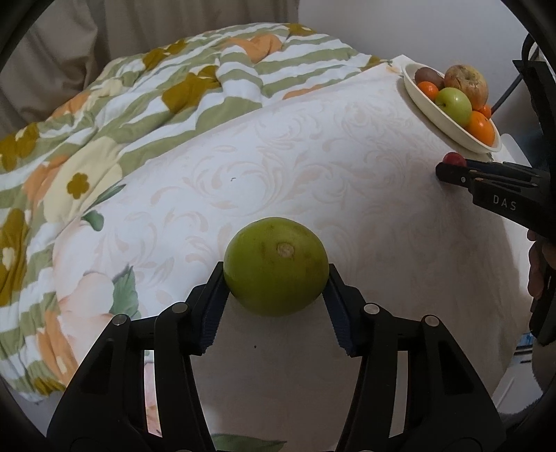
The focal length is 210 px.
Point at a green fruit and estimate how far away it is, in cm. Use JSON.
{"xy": [275, 261], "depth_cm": 8.6}
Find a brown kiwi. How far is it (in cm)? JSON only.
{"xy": [425, 74], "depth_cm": 21.2}
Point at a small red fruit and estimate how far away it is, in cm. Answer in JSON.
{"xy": [456, 159], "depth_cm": 15.0}
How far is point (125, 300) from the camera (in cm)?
11.8
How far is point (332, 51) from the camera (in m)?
0.621
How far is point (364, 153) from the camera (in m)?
0.180
